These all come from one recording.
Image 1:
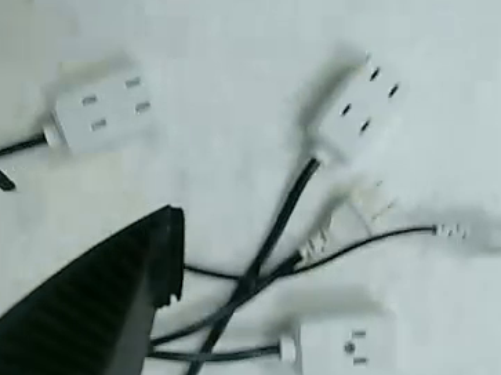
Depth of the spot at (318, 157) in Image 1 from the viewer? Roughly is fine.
About 0.32 meters from the camera.

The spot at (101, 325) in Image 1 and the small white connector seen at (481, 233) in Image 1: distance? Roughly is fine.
My estimate is 0.28 meters.

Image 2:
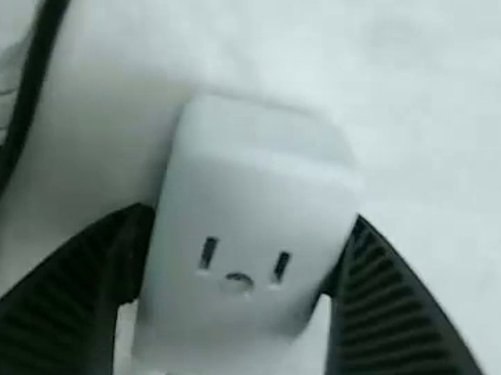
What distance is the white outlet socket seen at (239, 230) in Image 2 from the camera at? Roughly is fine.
Roughly 0.11 meters.

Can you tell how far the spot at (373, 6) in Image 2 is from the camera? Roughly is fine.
Its depth is about 0.11 meters.

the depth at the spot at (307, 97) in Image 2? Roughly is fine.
Maybe 0.12 meters.

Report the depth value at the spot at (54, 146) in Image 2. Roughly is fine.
It's about 0.13 meters away.

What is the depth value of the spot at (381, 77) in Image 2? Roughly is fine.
Roughly 0.12 meters from the viewpoint.

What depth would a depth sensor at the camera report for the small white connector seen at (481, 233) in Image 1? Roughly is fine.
Maybe 0.34 meters.

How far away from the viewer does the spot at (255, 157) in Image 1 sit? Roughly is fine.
0.32 meters, roughly.

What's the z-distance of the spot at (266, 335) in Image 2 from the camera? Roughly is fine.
The camera is 0.13 meters from the spot at (266, 335) in Image 2.

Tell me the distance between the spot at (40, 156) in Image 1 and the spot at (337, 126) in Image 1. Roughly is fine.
About 0.15 meters apart.

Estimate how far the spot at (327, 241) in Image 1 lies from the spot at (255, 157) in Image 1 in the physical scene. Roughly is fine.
The distance is about 0.06 meters.

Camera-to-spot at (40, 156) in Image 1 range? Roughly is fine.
Estimated at 0.31 meters.

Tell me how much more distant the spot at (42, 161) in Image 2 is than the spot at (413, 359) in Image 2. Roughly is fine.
The spot at (42, 161) in Image 2 is farther by 0.04 meters.

